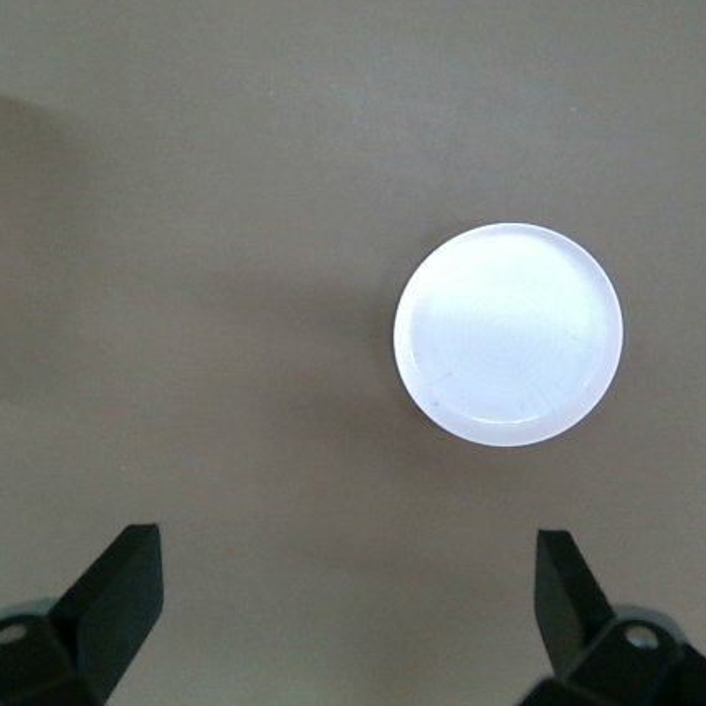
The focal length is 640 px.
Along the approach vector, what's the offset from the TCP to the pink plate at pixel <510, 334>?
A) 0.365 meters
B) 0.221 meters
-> A
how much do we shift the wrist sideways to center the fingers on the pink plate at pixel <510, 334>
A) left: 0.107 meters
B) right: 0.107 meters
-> B
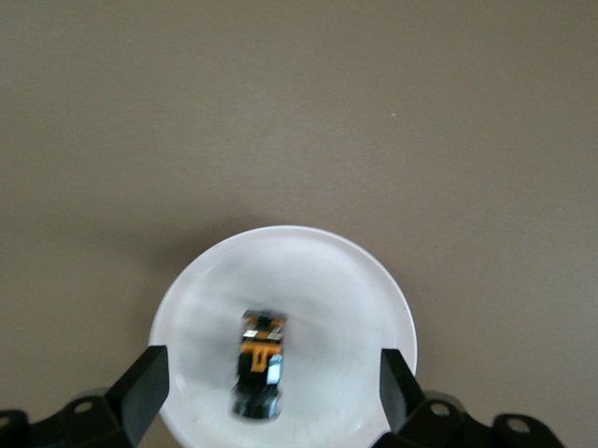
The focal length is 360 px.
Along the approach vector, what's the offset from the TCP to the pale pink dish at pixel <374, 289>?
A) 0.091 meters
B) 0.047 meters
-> A
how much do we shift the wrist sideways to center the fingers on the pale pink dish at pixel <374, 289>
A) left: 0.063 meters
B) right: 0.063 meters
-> B
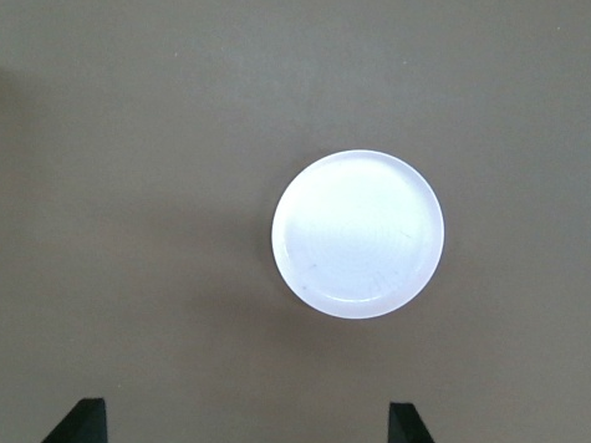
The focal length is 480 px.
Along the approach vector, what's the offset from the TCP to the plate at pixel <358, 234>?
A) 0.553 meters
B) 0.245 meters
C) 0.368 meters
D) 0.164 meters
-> C
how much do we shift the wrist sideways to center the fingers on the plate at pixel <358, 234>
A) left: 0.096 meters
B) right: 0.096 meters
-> B
